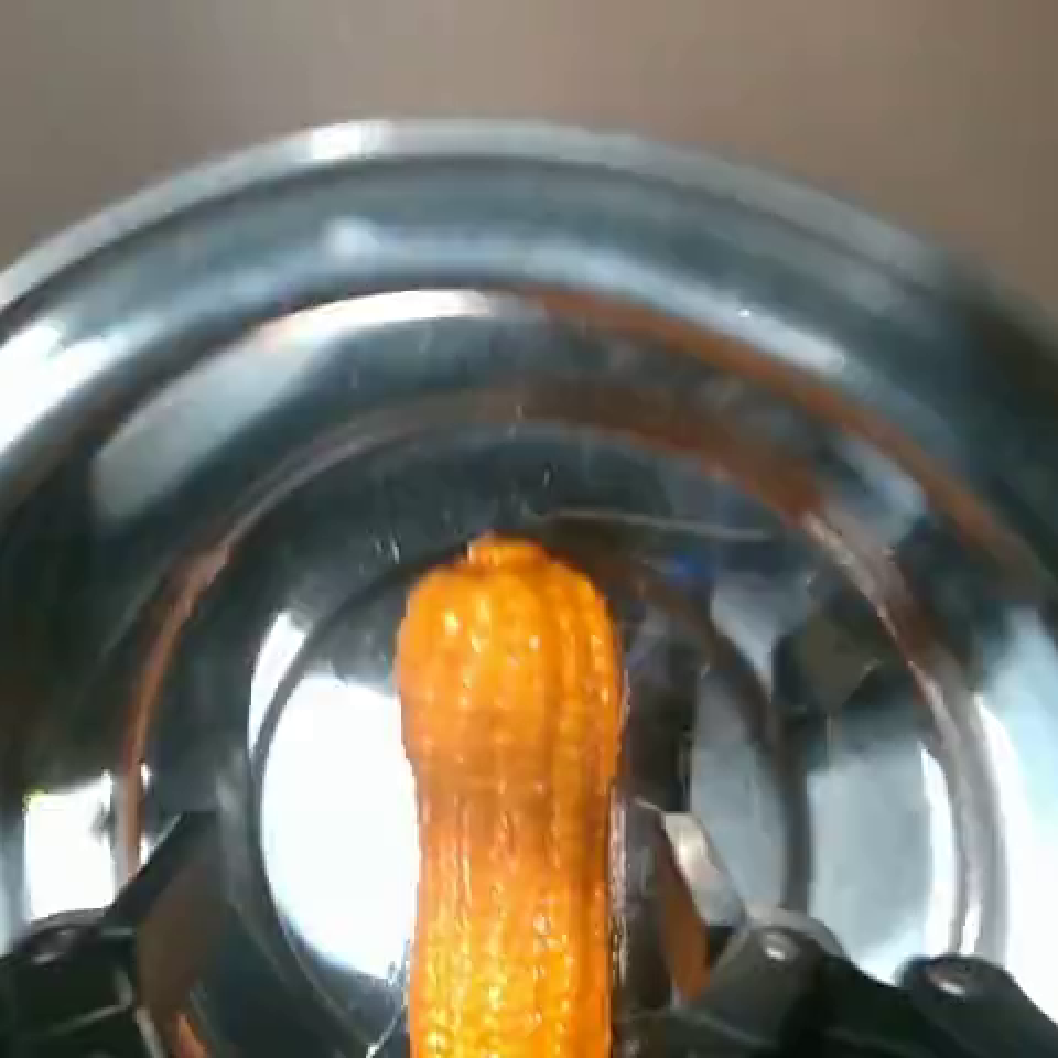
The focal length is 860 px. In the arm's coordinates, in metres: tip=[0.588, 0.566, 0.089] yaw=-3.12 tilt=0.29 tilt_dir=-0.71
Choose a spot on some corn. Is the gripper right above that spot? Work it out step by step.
Corn: pixel (512, 774)
Going straight down, the gripper lands at: (445, 831)
Gap right in the image ~ 0.017 m
Gap up in the image ~ 0.016 m
Image right, in the arm's axes = (cos(yaw), sin(yaw)) = (cos(-3.12), sin(-3.12)) = (-1.000, -0.022)
Image up, in the arm's axes = (-sin(yaw), cos(yaw)) = (0.022, -1.000)
Move = gap right * image right + gap up * image up = 0.017 * (-1.000, -0.022) + 0.016 * (0.022, -1.000) = (-0.017, -0.016) m
Target = tip + move = (0.588, 0.566) + (-0.017, -0.016) = (0.571, 0.550) m
Distance to move = sqrt((-0.017)**2 + (-0.016)**2) = 0.023 m
Lined up (within 0.02 m)? 0.023 >= 0.02, so no
